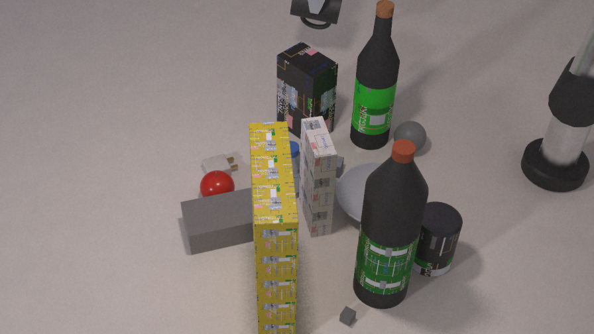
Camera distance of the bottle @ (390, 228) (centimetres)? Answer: Roughly 98.0 centimetres
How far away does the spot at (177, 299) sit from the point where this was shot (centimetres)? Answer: Roughly 112.4 centimetres
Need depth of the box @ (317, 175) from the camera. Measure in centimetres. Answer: Roughly 111.1 centimetres
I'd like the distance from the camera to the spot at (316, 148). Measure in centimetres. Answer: Roughly 109.5 centimetres
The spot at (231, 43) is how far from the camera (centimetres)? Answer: Roughly 161.5 centimetres
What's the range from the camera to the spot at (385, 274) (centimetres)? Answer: Roughly 105.3 centimetres
